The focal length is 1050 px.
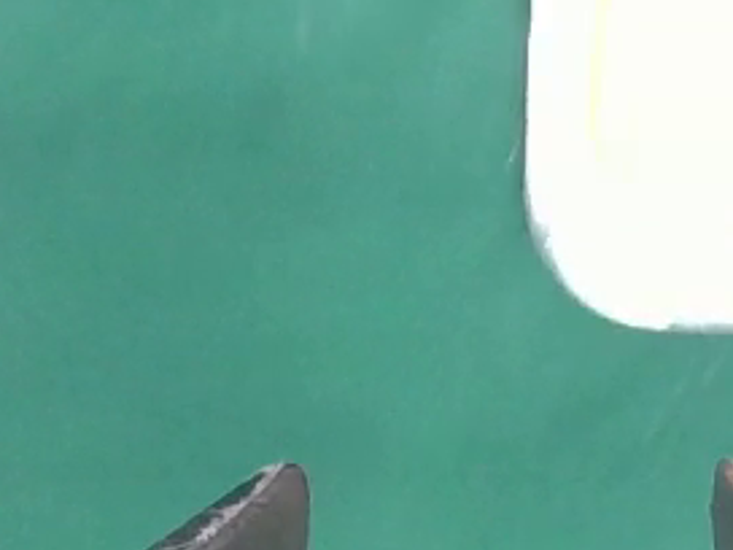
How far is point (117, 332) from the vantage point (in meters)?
0.289

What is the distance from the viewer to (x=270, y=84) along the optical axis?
27.6cm

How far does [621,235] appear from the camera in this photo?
26.9 centimetres

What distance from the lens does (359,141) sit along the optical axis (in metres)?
0.276

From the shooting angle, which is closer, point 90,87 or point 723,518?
point 723,518

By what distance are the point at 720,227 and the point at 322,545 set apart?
0.138 metres

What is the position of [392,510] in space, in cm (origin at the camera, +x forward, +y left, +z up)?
(28.8, -0.7, -6.4)

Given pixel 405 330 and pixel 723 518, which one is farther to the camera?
pixel 405 330

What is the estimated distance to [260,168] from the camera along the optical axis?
0.279 meters

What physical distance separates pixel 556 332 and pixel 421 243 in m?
0.043

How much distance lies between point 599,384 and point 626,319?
0.062ft

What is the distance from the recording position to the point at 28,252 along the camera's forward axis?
28.9cm

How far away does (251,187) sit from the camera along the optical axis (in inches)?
11.03

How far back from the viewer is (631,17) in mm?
262

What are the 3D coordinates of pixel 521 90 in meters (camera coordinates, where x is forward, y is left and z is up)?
(0.269, -0.040, 0.047)

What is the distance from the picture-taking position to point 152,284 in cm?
28.7

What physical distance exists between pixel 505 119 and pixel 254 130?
0.064m

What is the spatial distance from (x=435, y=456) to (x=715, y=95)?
121 millimetres

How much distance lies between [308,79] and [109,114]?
5.1 centimetres

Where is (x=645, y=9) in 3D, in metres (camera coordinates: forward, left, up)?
(0.261, -0.071, 0.068)

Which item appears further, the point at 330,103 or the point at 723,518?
the point at 330,103
